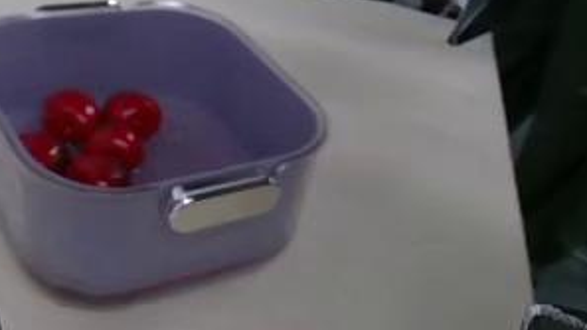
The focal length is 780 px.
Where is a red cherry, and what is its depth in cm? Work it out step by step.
Location: (74, 115)
Endpoints: (46, 116), (97, 116)
Span in the image = 97 - 46 = 51 px
Physical span ≈ 2.6 cm
Distance from the camera = focal length · physical span / span in the image = 780 · 2.6 / 51 = 39.8 cm
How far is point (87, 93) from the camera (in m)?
0.429
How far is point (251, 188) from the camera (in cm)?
32.7
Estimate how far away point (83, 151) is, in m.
0.386
